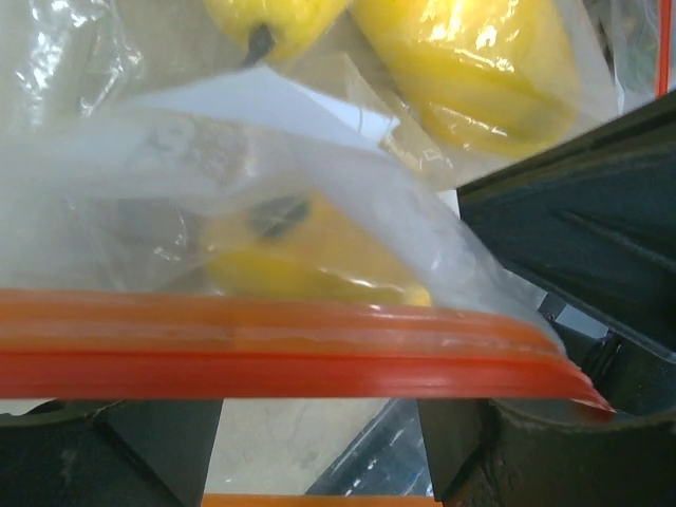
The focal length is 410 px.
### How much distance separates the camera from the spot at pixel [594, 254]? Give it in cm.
11.7 cm

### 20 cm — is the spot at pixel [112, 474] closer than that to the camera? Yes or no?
Yes

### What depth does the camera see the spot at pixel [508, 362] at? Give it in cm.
7.7 cm

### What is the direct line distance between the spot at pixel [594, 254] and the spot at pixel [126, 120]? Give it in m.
0.147 m

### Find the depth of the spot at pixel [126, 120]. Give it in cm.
12.8 cm

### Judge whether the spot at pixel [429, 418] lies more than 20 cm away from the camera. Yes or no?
No

